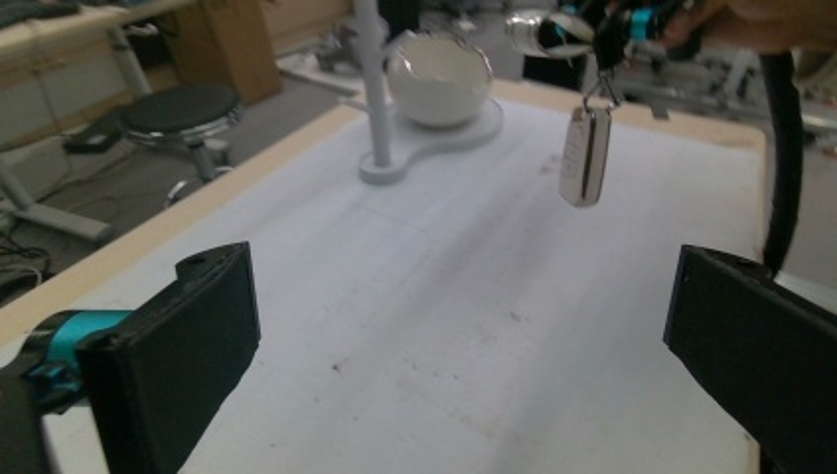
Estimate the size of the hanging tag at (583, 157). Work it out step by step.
Actual size: about 6.3 cm
Edges: (577, 206), (591, 107)
Size in pixels = sqrt((591 - 577)^2 + (206 - 107)^2) = 100 px
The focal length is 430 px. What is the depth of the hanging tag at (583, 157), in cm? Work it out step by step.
Distance from the camera = focal length * actual size / size in pixels = 430 * 6.3 / 100 = 27.1 cm
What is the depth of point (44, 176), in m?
1.693
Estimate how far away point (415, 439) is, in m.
0.271
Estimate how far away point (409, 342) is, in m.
0.328
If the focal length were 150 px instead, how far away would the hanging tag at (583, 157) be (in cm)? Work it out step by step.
Distance from the camera = focal length * actual size / size in pixels = 150 * 6.3 / 100 = 9.4 cm
